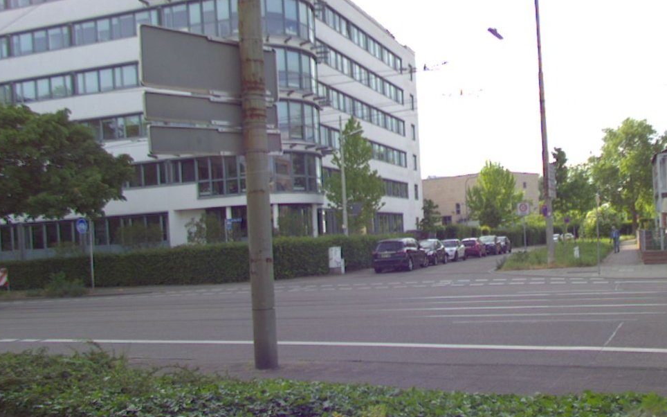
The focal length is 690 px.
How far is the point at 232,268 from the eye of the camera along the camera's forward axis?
107 feet

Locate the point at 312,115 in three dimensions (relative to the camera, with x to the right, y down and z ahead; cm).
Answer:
(-121, -563, 4407)

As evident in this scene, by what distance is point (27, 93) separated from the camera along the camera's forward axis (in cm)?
4891

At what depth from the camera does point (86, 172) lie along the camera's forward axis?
33.4m

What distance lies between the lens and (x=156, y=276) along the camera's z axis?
34.3 metres

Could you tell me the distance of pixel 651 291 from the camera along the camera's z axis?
1760cm

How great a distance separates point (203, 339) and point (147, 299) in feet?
46.0

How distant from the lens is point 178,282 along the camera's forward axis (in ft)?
111

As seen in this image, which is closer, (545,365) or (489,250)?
(545,365)

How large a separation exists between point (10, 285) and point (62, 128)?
9.24m

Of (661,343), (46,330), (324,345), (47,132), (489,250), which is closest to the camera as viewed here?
(661,343)

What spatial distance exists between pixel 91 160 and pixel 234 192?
12.6m

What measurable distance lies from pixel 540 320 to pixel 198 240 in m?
27.9

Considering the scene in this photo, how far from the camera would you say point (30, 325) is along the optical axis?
65.3 feet

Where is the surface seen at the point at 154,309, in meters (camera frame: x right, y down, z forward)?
(-5.66, 3.15, 22.63)

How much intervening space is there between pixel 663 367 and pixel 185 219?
3888 centimetres

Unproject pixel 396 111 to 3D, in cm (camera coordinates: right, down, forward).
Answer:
(642, -934, 6886)

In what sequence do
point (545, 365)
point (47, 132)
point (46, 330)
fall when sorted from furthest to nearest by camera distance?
point (47, 132), point (46, 330), point (545, 365)

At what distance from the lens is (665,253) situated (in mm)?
27047

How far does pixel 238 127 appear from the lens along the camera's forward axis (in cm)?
960

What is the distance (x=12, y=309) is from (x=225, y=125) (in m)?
21.4

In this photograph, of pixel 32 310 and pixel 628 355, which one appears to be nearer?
pixel 628 355
